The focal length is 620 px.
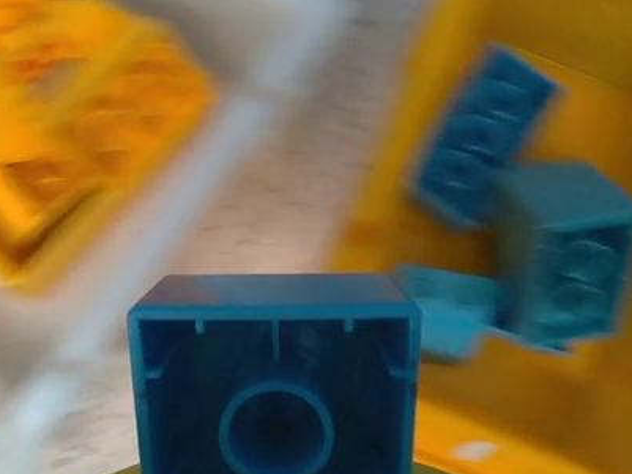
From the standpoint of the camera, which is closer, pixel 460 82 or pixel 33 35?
pixel 33 35

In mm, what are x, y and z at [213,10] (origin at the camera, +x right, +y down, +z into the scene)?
(-33, -72, 197)

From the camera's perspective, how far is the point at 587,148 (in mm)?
255

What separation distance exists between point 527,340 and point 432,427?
0.043 m

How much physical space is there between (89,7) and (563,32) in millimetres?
169

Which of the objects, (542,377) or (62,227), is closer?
(62,227)

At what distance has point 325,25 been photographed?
0.564ft

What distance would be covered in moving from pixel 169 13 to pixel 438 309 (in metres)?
0.137

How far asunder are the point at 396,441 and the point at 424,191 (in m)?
0.163

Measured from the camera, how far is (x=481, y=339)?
23.6cm

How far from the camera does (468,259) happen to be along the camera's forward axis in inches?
9.45

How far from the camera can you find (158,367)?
6.4 cm

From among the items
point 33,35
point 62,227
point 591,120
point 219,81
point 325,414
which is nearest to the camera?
point 325,414

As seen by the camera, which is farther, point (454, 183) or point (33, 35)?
point (454, 183)

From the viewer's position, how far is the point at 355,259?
162 mm

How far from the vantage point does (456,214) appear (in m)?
0.224

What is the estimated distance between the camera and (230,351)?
0.226 ft

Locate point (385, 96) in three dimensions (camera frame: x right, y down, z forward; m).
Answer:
(0.027, -0.056, 0.254)

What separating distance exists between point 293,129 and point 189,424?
191mm

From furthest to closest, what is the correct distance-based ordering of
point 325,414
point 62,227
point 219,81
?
point 219,81 > point 62,227 > point 325,414

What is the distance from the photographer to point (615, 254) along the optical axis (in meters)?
0.200

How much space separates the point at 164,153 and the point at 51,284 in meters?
0.061

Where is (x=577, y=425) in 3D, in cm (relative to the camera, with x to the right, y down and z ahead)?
(9.5, 6.9, 22.8)
